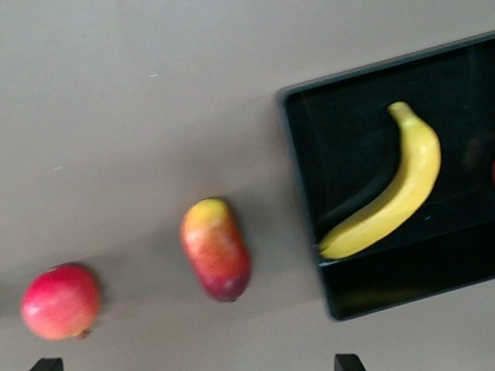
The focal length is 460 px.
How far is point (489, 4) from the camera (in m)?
0.48
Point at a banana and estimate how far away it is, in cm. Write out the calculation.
Pixel: (411, 183)
Edge pixels: (356, 252), (423, 121)
Size in the image = sqrt((423 - 356)^2 + (252 - 121)^2) = 147 px
Actual size: about 16.1 cm
Distance = focal length * actual size / size in the image = 460 * 16.1 / 147 = 50.4 cm
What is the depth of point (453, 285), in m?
0.47
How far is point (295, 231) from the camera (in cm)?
54.2
